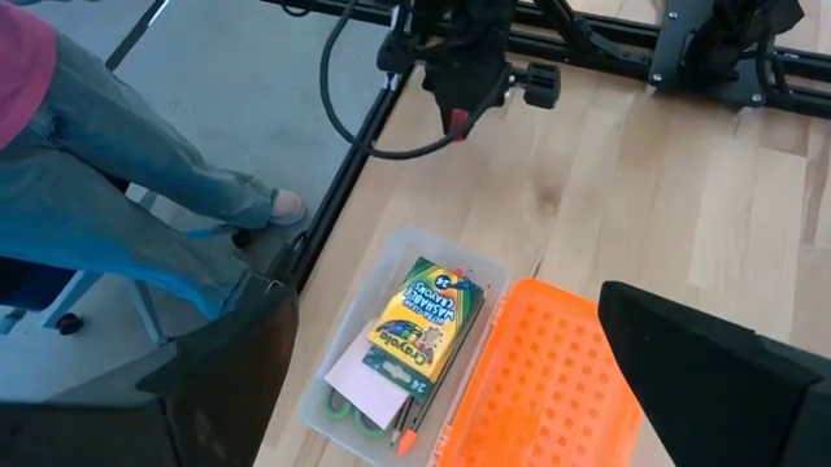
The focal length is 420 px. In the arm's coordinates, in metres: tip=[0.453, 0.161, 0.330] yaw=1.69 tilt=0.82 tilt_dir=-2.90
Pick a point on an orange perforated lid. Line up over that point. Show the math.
Orange perforated lid: at (545, 376)
Spot straight below the gripper: (471, 402)
Offset right in the picture ≈ 0.073 m
Offset up in the picture ≈ 0.023 m
Picture right, in the arm's axes = (cos(yaw), sin(yaw)) = (cos(1.69), sin(1.69)) = (-0.119, 0.993)
Picture up, in the arm's axes = (-sin(yaw), cos(yaw)) = (-0.993, -0.119)
Move = offset right · picture right + offset up · picture up = 0.073 · (-0.119, 0.993) + 0.023 · (-0.993, -0.119) = (-0.032, 0.070) m
Goal = tip + move = (0.453, 0.161) + (-0.032, 0.070) = (0.421, 0.231) m
Distance to move = √((-0.032)² + 0.070²) = 0.077 m
Lined up already (within 0.02 m)? 0.077 ≥ 0.02, so no
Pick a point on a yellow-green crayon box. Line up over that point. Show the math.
Yellow-green crayon box: at (426, 318)
Spot straight below the gripper: (471, 402)
Offset right in the picture ≈ -0.037 m
Offset up in the picture ≈ 0.071 m
Picture right, in the arm's axes = (cos(yaw), sin(yaw)) = (cos(1.69), sin(1.69)) = (-0.119, 0.993)
Picture up, in the arm's axes = (-sin(yaw), cos(yaw)) = (-0.993, -0.119)
Move = offset right · picture right + offset up · picture up = -0.037 · (-0.119, 0.993) + 0.071 · (-0.993, -0.119) = (-0.066, -0.045) m
Goal = tip + move = (0.453, 0.161) + (-0.066, -0.045) = (0.387, 0.116) m
Distance to move = √((-0.066)² + (-0.045)²) = 0.080 m
Lined up already (within 0.02 m)? 0.080 ≥ 0.02, so no
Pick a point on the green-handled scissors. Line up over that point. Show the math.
Green-handled scissors: at (340, 413)
Spot straight below the gripper: (471, 402)
Offset right in the picture ≈ -0.124 m
Offset up in the picture ≈ -0.009 m
Picture right, in the arm's axes = (cos(yaw), sin(yaw)) = (cos(1.69), sin(1.69)) = (-0.119, 0.993)
Picture up, in the arm's axes = (-sin(yaw), cos(yaw)) = (-0.993, -0.119)
Move = offset right · picture right + offset up · picture up = -0.124 · (-0.119, 0.993) + (-0.009) · (-0.993, -0.119) = (0.024, -0.122) m
Goal = tip + move = (0.453, 0.161) + (0.024, -0.122) = (0.477, 0.039) m
Distance to move = √(0.024² + (-0.122)²) = 0.124 m
Lined up already (within 0.02 m)? 0.124 ≥ 0.02, so no
